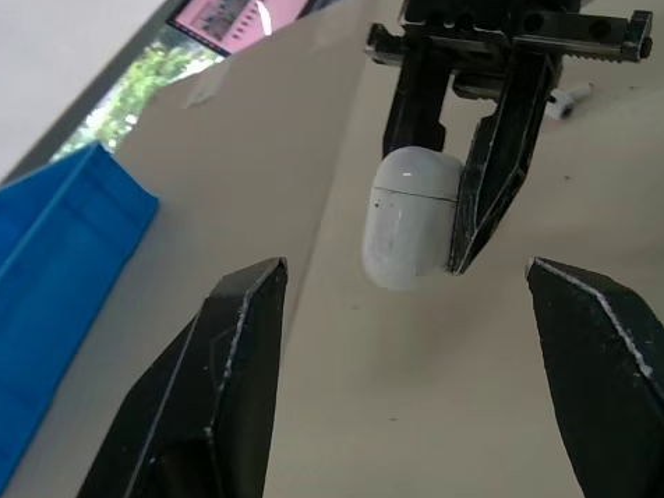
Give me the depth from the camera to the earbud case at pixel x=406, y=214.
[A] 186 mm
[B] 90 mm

A

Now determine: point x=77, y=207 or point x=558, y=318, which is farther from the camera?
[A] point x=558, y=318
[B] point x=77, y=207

B

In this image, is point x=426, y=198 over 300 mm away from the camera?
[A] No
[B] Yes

A

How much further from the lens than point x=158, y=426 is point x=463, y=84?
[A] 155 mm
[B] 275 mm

A

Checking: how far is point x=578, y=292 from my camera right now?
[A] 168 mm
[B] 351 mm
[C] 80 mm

C

